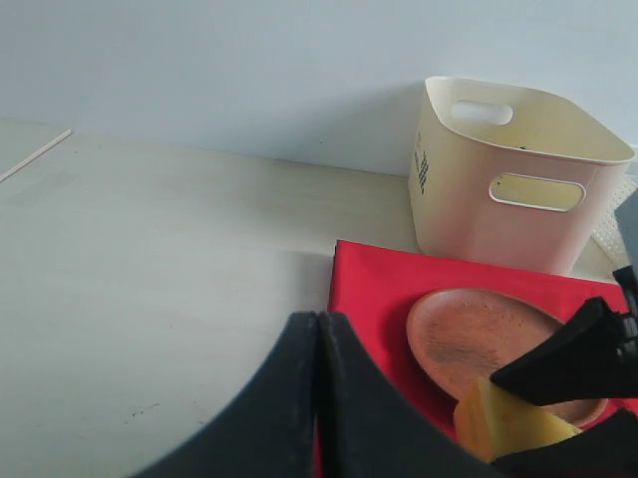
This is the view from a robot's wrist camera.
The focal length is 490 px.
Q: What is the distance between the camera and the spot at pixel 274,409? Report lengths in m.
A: 0.075 metres
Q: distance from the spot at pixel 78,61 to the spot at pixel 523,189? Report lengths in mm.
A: 583 millimetres
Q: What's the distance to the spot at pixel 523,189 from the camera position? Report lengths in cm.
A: 54.8 centimetres
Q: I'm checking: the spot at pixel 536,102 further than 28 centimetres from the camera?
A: yes
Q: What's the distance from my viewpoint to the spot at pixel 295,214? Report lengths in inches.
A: 22.6 inches
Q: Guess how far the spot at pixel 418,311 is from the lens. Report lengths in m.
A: 0.412 metres
